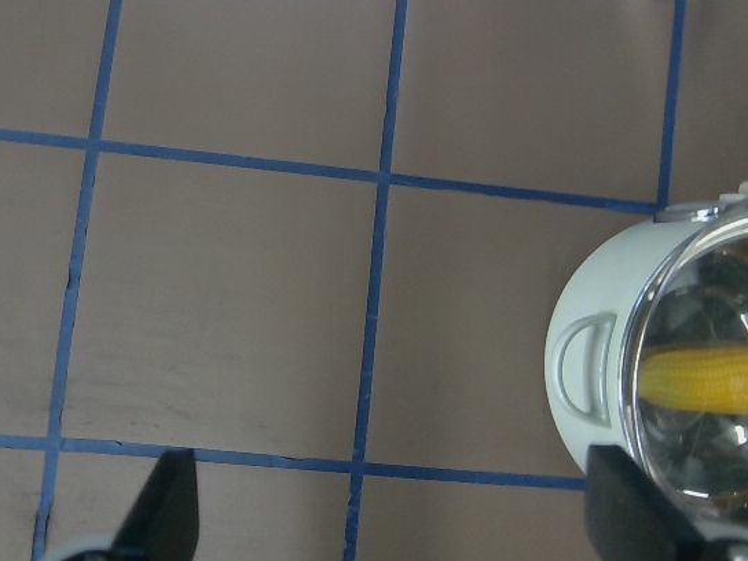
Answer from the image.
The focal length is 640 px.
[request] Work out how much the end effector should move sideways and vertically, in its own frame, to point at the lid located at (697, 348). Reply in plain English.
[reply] The sideways and vertical offset from the gripper's axis to the lid located at (697, 348) is 255 millimeters right and 61 millimeters down.
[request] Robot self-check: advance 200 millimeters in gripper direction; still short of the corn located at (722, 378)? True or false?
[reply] True.
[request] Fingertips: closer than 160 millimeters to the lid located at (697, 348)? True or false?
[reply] False.
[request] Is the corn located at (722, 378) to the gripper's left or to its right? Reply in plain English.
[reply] That's right.
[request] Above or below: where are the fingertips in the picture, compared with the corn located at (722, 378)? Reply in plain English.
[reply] The fingertips appear below the corn located at (722, 378) in the picture.
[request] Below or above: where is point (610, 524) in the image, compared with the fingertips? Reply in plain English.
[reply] In the image, point (610, 524) is below the fingertips.
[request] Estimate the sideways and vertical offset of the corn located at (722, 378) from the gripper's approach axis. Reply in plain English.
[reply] Move the gripper 259 millimeters right and 75 millimeters down.
